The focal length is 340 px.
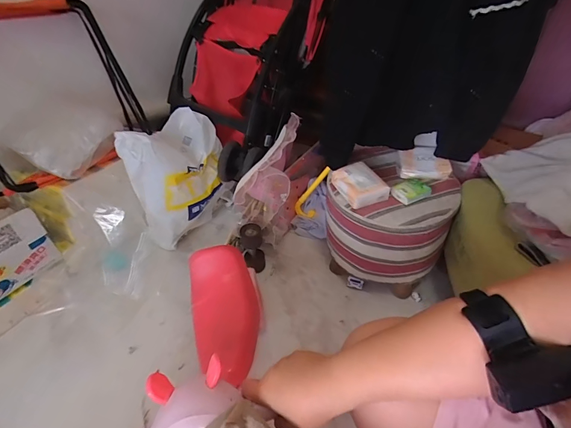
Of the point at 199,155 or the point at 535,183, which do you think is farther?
the point at 199,155

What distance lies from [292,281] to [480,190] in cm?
51.4

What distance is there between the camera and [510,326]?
0.291m

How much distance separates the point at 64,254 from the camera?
947mm

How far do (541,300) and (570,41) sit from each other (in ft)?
2.695

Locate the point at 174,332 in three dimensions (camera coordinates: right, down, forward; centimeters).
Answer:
(-27.9, 29.7, 85.4)

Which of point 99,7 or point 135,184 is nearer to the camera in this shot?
point 135,184

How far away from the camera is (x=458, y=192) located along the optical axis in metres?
0.767

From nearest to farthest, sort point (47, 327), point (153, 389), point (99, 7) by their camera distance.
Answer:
point (153, 389)
point (47, 327)
point (99, 7)

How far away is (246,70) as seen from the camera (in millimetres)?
1045

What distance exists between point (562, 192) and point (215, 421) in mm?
633

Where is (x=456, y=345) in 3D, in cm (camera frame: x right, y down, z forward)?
(15.4, 11.8, 30.5)

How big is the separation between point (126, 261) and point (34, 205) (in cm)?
28.8

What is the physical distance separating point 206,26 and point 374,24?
0.653m

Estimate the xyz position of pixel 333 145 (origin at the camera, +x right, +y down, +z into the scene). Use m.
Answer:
(0.205, -0.289, 1.437)

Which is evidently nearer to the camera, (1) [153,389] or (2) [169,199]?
(1) [153,389]

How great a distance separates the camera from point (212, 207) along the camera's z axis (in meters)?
1.140

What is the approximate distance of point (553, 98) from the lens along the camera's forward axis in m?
0.959

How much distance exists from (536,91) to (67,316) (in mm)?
1393

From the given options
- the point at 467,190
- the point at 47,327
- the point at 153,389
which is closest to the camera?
the point at 153,389

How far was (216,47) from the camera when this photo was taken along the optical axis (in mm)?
1059

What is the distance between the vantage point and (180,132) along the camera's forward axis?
1022mm

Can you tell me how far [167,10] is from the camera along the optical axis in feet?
3.756
